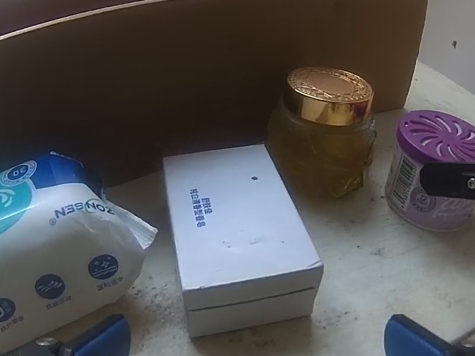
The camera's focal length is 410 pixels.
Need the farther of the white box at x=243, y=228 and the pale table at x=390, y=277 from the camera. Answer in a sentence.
Measured from the camera, the farther of the white box at x=243, y=228 and the pale table at x=390, y=277 is the pale table.

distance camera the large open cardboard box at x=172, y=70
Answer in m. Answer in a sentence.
Looking through the camera, the large open cardboard box at x=172, y=70 is about 0.245 metres away.

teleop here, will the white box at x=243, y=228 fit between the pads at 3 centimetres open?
nope

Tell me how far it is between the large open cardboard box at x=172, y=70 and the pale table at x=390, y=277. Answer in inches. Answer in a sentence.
The real-world distance between the large open cardboard box at x=172, y=70 and the pale table at x=390, y=277 is approximately 7.3 inches.

